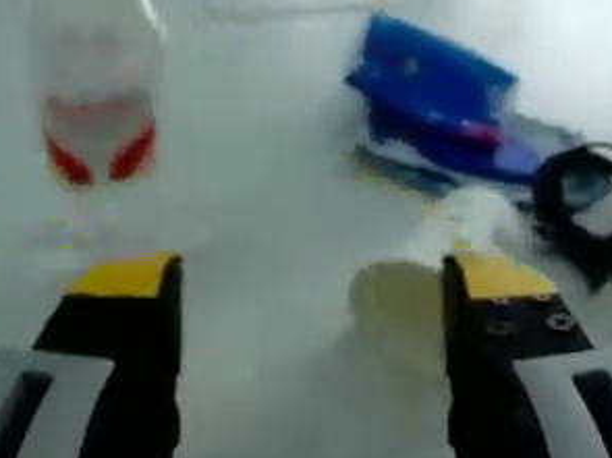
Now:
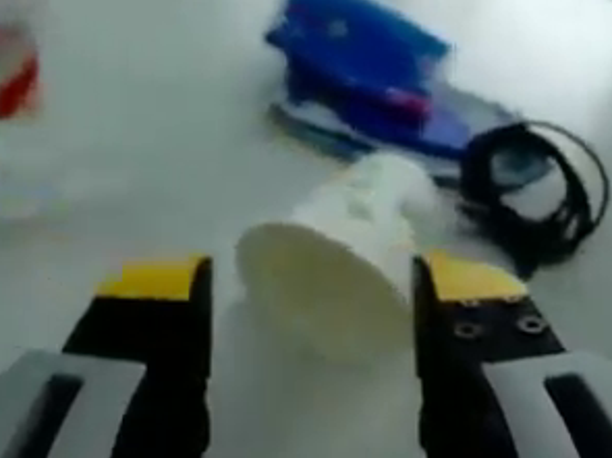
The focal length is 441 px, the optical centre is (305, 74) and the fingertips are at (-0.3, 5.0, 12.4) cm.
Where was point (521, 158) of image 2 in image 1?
[586, 179]
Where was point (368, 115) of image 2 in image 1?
[446, 148]
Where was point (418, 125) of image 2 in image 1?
[491, 154]
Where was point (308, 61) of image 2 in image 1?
[387, 100]
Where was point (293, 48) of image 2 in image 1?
[372, 89]
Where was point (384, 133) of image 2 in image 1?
[463, 165]
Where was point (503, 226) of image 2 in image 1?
[573, 243]
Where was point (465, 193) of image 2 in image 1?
[538, 215]
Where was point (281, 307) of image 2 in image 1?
[384, 335]
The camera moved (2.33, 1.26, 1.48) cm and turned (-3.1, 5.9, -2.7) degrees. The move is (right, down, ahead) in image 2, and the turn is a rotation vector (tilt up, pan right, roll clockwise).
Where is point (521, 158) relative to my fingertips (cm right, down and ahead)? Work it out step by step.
Match in image 1: (586, 179)
Lens distortion: too large to triangulate
Depth by eye ≈ 29.4 cm
Right of the camera ≈ 15.9 cm
Down from the camera ≈ 6.2 cm
From the fingertips = (right, down, depth) − fingertips = (15.9, 6.2, 29.4) − (-0.3, 5.0, 12.4) = (16.2, 1.2, 17.0) cm
Between the fingers? no
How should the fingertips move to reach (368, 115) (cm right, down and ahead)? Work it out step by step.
Match in image 1: (446, 148)
Lens distortion: too large to triangulate
Depth by eye ≈ 30.4 cm
Right of the camera = (x − centre x) × depth ÷ focal length = (368 − 305) × 30.4 ÷ 441 = 4.3 cm
Down from the camera = (y − centre y) × depth ÷ focal length = (115 − 74) × 30.4 ÷ 441 = 2.8 cm
From the fingertips = (right, down, depth) − fingertips = (4.3, 2.8, 30.4) − (-0.3, 5.0, 12.4) = (4.6, -2.2, 18.0) cm
Between the fingers? no
